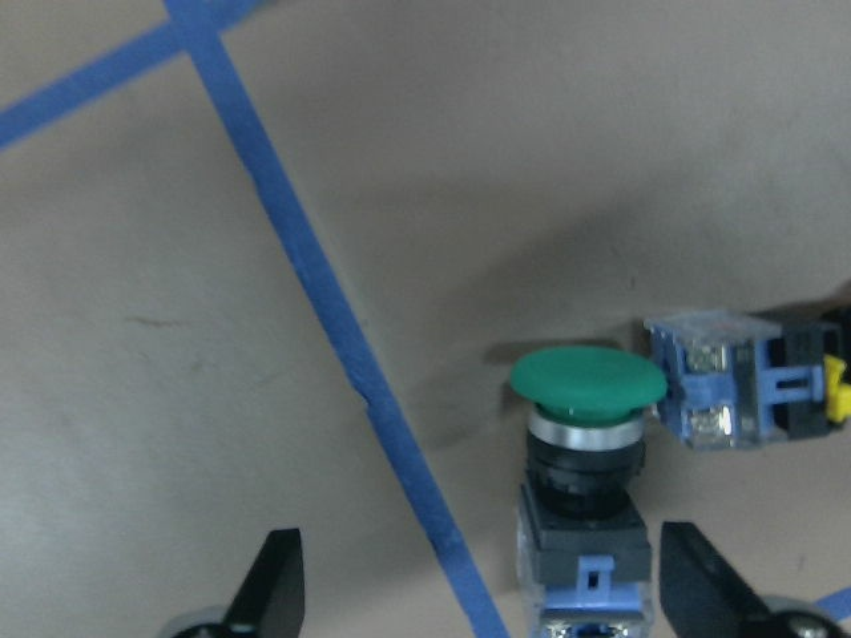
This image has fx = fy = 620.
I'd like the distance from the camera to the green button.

14.8 cm

